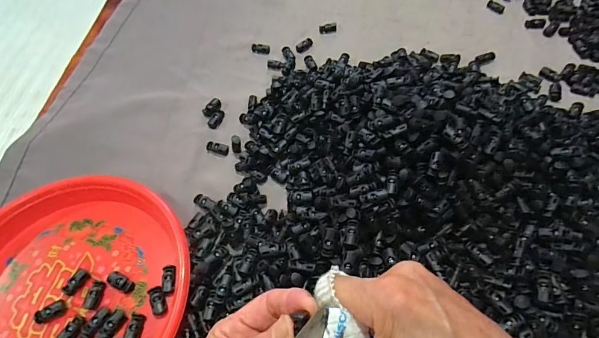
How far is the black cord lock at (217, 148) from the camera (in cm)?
45.3
